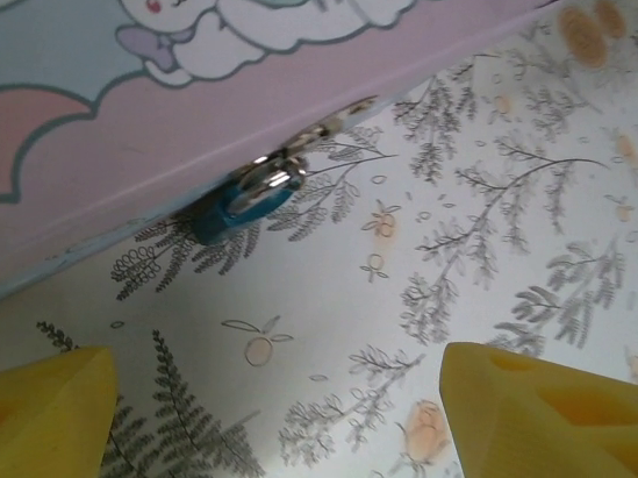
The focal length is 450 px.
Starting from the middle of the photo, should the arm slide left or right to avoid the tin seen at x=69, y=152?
right
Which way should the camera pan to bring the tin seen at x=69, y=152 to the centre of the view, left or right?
left
